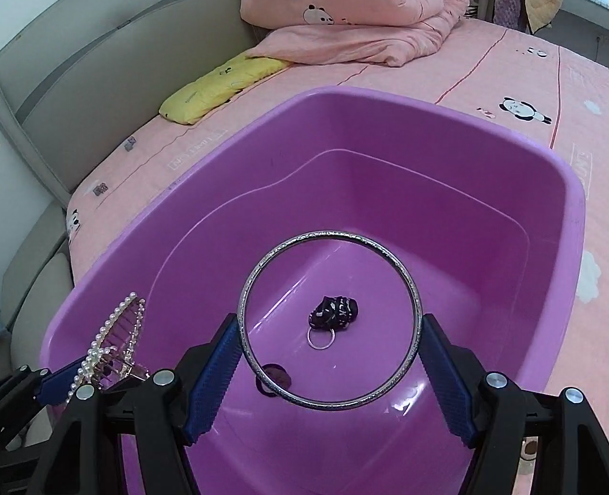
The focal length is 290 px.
The spot at pixel [196, 143] has a depth from the camera of 0.634 m.
The spot at pixel [397, 165] and the spot at pixel [269, 49] differ in depth, and the closer of them is the spot at pixel [397, 165].
The scene depth at the spot at pixel [494, 108] is 0.464 m.
The spot at pixel [241, 439] lies at roughly 0.256 m from the camera.
